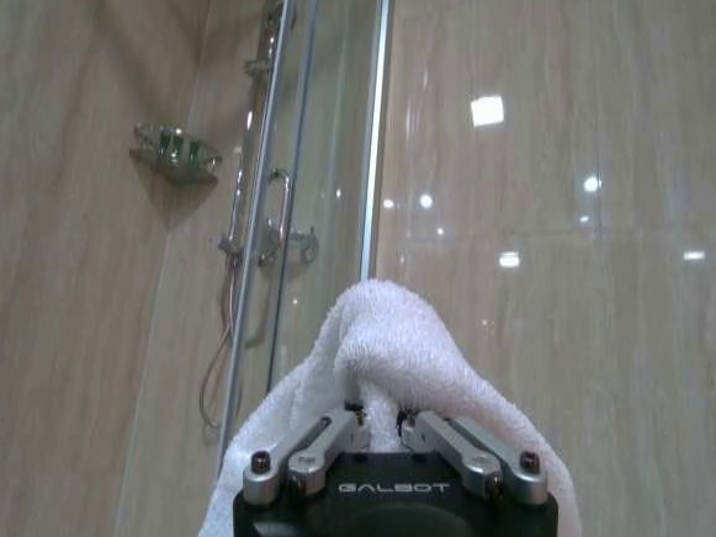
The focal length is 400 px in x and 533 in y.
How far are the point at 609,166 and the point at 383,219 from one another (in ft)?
1.956

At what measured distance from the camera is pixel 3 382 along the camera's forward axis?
1.102m

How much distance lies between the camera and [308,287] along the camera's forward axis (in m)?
1.268

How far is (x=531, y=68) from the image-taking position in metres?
1.125

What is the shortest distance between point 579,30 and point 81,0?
1521mm

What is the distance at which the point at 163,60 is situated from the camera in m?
1.567

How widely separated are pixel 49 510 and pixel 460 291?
1.300 meters

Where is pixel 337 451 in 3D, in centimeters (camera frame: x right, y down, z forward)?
(-0.8, 5.0, 14.7)

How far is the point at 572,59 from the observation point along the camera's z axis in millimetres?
1083

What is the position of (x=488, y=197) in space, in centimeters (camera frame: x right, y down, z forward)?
(35.6, -14.5, 110.0)

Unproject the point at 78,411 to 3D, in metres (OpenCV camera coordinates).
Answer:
(-0.893, 0.344, 1.270)

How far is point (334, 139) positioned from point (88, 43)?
2.755 feet

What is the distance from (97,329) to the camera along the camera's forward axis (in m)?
1.333

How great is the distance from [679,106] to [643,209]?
0.209 m

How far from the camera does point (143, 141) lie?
146.3 centimetres

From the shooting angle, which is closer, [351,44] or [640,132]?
[640,132]

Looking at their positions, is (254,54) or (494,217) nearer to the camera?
(494,217)

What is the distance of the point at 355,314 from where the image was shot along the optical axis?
0.205 metres

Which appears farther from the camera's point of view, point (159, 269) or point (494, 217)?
point (159, 269)

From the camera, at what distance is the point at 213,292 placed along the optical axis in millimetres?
1422

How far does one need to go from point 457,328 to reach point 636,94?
0.621 meters
